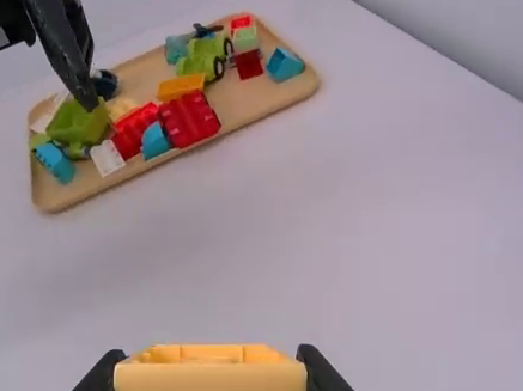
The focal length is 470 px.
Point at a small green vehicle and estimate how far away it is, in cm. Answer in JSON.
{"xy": [210, 50], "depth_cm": 64.8}
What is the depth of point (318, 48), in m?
0.62
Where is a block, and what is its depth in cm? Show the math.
Position in the image: (284, 65)
Opposite edges: (271, 77), (294, 54)
Size in pixels = sqrt((294 - 271)^2 + (77 - 54)^2) = 33 px
Actual size: about 3.9 cm
Depth = focal length * actual size / size in pixels = 470 * 3.9 / 33 = 55.5 cm
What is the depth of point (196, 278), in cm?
43.0
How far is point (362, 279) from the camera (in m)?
0.38
